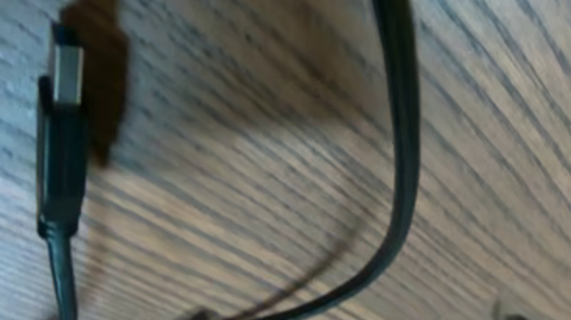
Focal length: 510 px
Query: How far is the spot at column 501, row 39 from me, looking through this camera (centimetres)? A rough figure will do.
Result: 11
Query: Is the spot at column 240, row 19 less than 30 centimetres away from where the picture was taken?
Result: yes
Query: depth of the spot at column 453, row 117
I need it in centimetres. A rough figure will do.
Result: 12
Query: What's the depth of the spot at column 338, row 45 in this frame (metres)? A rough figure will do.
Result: 0.11
